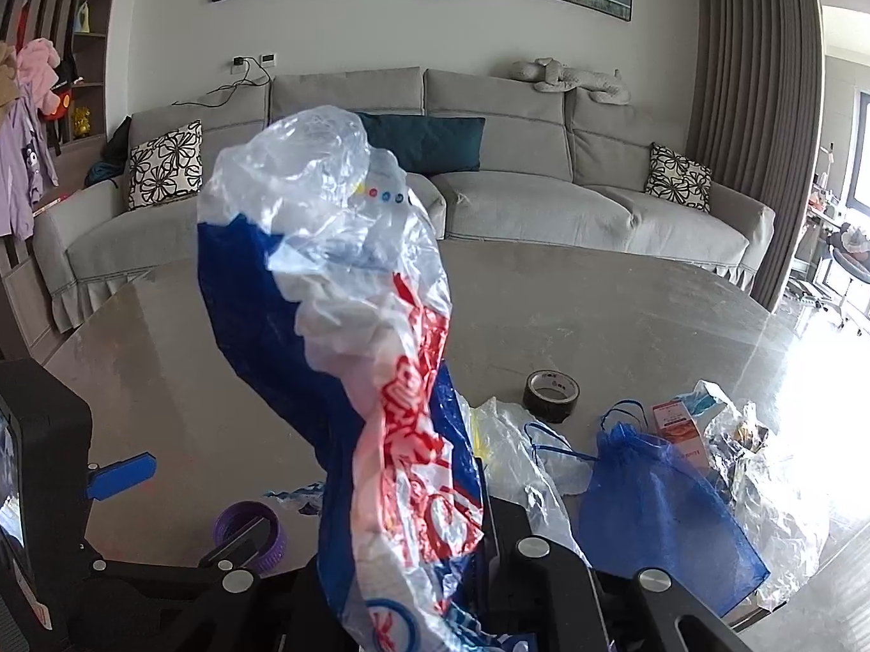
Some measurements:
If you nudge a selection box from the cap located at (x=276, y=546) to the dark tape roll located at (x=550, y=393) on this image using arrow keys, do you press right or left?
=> right
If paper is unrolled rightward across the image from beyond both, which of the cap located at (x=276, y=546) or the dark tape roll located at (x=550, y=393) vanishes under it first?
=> the cap
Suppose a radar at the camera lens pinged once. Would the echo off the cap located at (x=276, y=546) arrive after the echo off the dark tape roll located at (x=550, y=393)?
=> no
